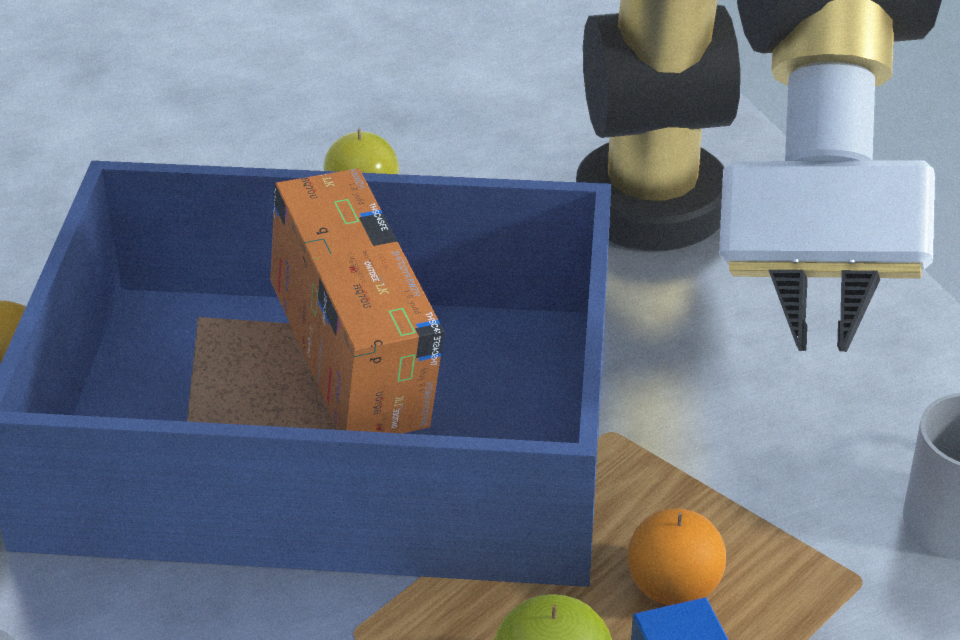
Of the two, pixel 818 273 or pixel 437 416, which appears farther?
pixel 437 416

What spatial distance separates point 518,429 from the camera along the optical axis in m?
1.354

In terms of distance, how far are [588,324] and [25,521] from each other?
0.404 metres

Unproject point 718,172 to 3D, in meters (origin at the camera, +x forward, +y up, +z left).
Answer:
(1.555, 0.124, -0.201)

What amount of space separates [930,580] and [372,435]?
1.280 feet

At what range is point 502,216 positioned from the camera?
1.408m

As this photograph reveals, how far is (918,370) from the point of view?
140.9 cm

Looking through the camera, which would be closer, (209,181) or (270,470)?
(270,470)

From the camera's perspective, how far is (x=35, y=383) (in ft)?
4.187

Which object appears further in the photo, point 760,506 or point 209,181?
point 209,181

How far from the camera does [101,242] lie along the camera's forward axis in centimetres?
142.2

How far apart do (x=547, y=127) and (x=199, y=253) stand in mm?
377

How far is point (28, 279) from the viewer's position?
4.933ft

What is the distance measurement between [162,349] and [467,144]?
372 mm

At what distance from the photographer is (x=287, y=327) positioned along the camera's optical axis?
4.220 feet

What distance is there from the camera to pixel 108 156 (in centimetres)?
164.2

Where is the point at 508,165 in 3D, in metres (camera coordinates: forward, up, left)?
(1.627, 0.136, -0.025)

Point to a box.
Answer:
(354,304)
